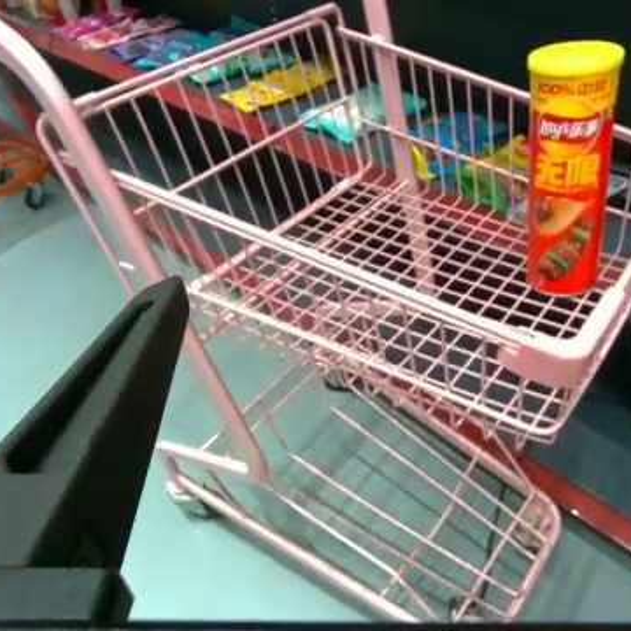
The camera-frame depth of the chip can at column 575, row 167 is 0.447 metres.
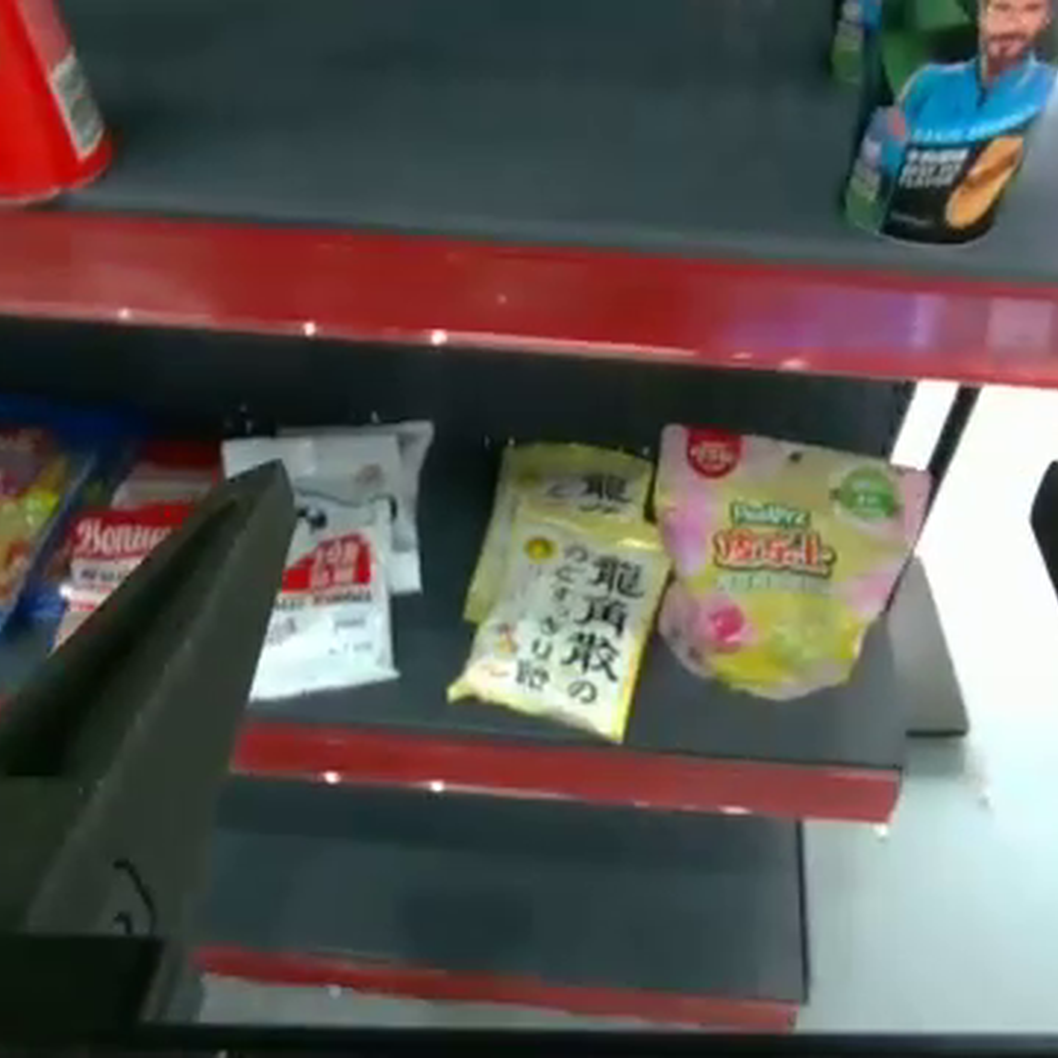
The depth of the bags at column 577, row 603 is 0.750 metres.
